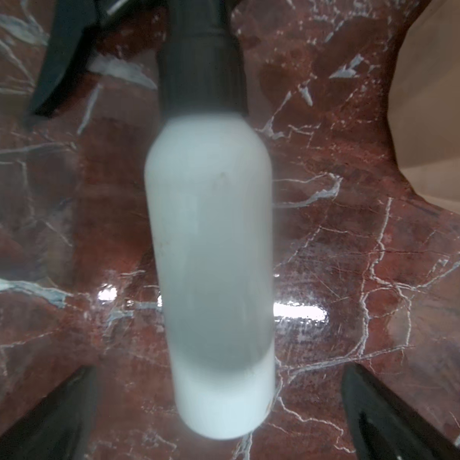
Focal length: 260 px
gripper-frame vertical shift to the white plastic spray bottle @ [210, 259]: 4 cm up
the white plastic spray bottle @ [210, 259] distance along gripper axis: 1 cm
